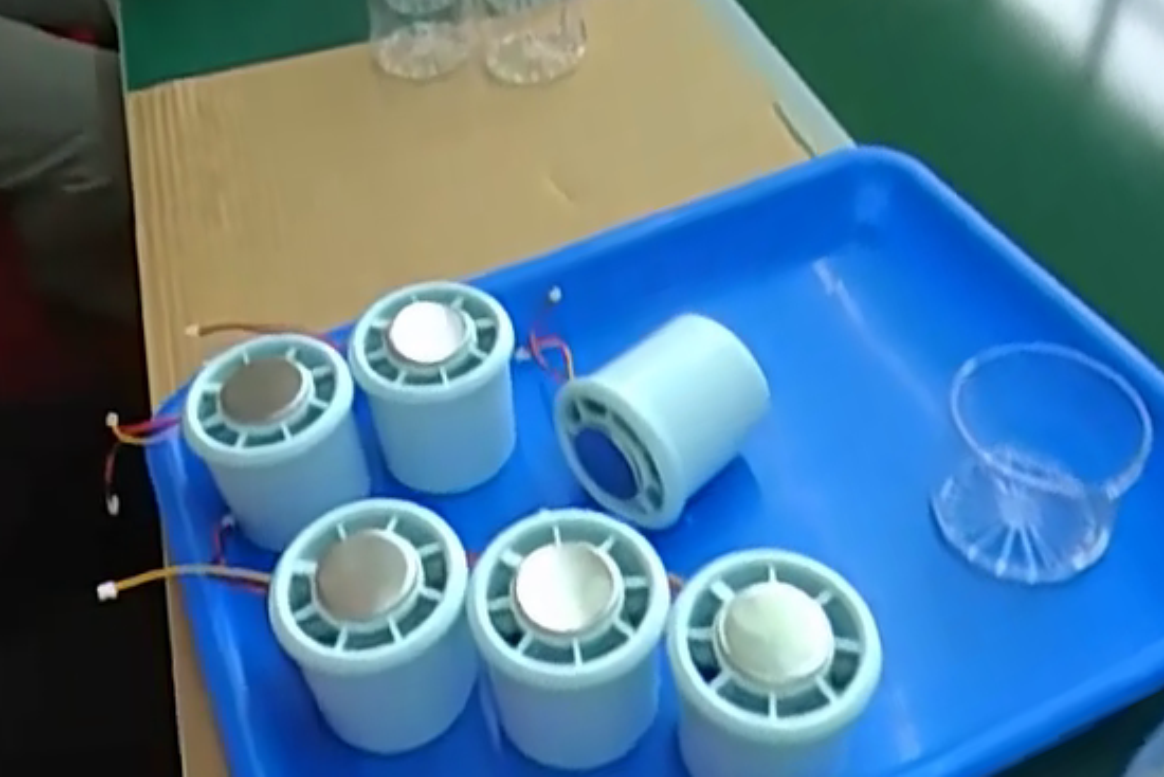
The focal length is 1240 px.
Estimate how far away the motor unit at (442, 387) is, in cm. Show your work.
Endpoints: (431, 282), (431, 494)
Physical span ≈ 7.6 cm
Span in the image = 494 - 282 = 212 px
Distance from the camera = focal length × physical span / span in the image = 1240 × 7.6 / 212 = 44.5 cm
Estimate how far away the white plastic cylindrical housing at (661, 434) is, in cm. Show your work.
Endpoints: (577, 478), (762, 368)
Physical span ≈ 7.4 cm
Span in the image = √((762 - 577)² + (478 - 368)²) = 215 px
Distance from the camera = focal length × physical span / span in the image = 1240 × 7.4 / 215 = 42.7 cm
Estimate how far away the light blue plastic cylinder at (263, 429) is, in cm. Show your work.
Endpoints: (232, 345), (332, 510)
Physical span ≈ 6.6 cm
Span in the image = √((332 - 232)² + (510 - 345)²) = 193 px
Distance from the camera = focal length × physical span / span in the image = 1240 × 6.6 / 193 = 42.4 cm
